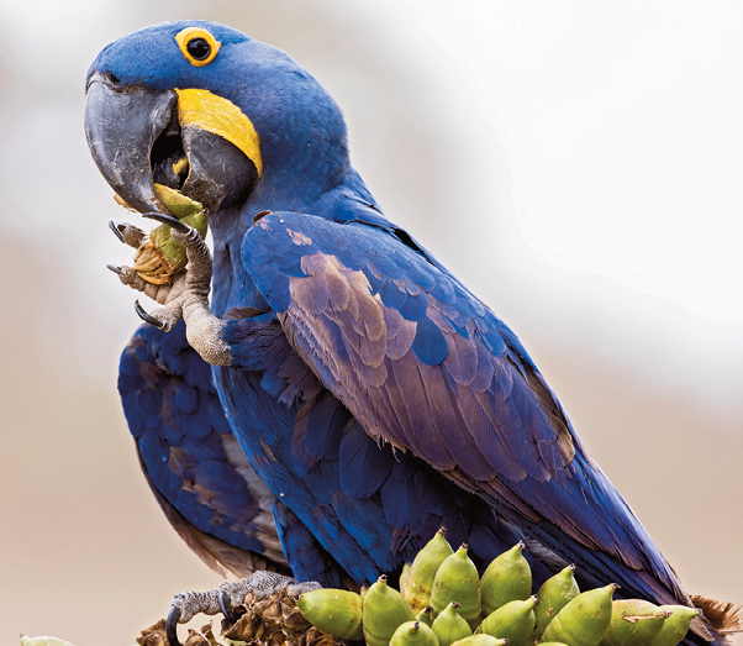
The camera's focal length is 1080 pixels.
In three-dimensional space, how far apart are the green palm nut @ <162, 241> and point <325, 241>? Tell me briefly.
Answer: Straight line: 0.102 m.
how about the green palm nut @ <162, 241>, is it farther than 0.4 m from the camera
(yes/no)
Answer: yes
I'm checking: point <275, 252> further than 0.22 m from the camera? (yes/no)
Answer: yes
Give me the range from the camera to point <420, 503>. Tell me briefly.
Answer: 0.559 m, roughly.
Quick one: depth of point <325, 241>? Tell me briefly.
Answer: Roughly 0.539 m from the viewpoint.
Please verify whether the lens is less than 0.21 m from point <309, 289>. (yes/no)
Answer: no
Roughly how far is point <275, 252> from point <420, 503> in the actual scene? Tell me briefly.
Answer: ~0.149 m
